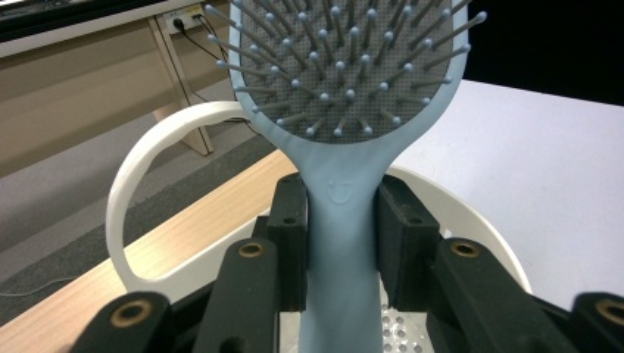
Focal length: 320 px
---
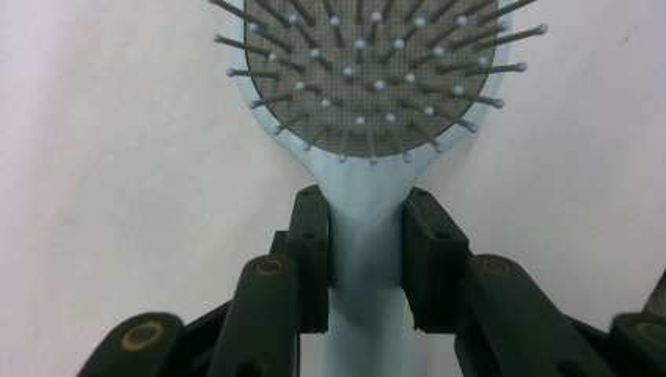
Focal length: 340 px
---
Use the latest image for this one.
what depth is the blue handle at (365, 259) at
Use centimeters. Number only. 9.0
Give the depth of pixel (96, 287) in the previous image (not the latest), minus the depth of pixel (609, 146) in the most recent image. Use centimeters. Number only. 16.7
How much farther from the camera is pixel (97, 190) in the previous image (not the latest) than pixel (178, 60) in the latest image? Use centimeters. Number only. 148.7
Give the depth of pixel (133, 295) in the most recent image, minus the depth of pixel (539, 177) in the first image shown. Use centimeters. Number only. -15.5
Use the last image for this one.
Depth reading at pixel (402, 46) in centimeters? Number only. 8.0
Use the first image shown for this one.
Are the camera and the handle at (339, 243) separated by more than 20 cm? no
